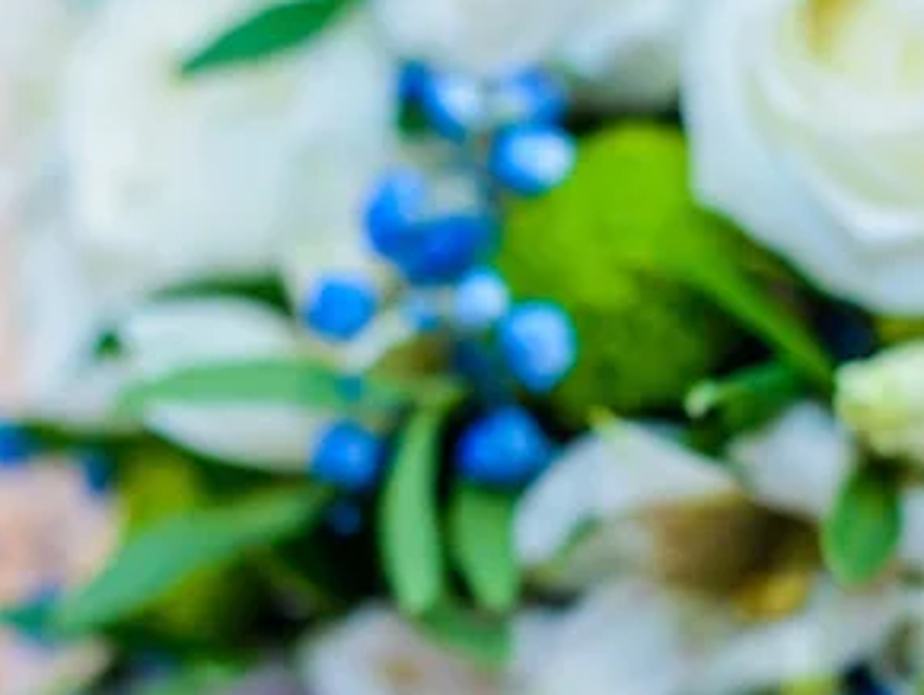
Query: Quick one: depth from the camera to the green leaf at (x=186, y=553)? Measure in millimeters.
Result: 377 mm
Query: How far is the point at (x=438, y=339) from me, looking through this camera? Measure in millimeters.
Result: 382 mm
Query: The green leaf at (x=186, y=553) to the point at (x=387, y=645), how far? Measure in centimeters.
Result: 2.7 cm
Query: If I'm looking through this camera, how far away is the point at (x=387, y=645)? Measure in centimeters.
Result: 38.9 cm
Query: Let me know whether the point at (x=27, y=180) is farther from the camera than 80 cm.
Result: nope
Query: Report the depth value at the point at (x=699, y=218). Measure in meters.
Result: 0.360 m
